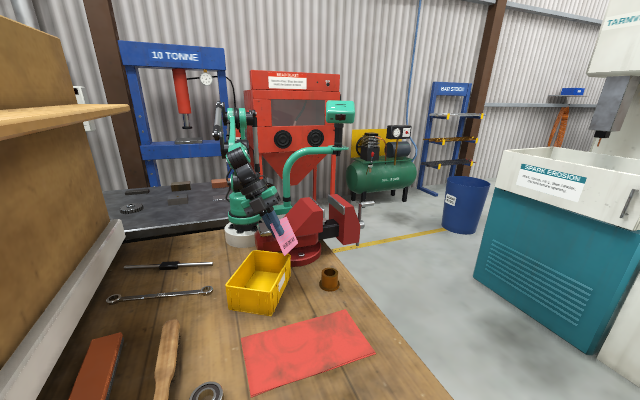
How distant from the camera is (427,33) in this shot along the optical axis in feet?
12.176

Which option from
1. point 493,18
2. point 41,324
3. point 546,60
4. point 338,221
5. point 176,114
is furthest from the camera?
point 546,60

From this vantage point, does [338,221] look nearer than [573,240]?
Yes

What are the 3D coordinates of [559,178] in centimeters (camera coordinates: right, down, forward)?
(135.3, -12.1, 155.0)

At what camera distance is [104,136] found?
2775mm

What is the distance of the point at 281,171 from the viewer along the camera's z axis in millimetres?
2962

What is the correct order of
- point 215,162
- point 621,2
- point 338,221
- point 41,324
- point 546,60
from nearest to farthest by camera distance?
point 41,324
point 338,221
point 621,2
point 215,162
point 546,60

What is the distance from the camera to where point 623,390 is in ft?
4.578

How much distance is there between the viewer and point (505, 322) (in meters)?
1.808

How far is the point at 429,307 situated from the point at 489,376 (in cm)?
52.2

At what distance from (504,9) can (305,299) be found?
504.3 centimetres

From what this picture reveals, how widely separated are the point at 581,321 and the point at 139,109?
351.3cm

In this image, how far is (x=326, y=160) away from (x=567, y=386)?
3.047 m

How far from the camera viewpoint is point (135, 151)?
9.169 ft

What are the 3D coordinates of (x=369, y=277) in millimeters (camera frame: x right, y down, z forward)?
(403, 631, 2235)

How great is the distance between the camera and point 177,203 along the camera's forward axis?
1.243m

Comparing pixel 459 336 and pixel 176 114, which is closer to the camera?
pixel 459 336

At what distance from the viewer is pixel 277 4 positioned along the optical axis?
9.681 feet

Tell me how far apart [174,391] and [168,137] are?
10.067ft

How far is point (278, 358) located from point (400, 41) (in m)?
4.066

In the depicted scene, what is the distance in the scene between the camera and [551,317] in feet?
5.635

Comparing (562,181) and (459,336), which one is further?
(459,336)

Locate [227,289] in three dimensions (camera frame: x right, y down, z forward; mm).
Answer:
(-209, 202, 619)
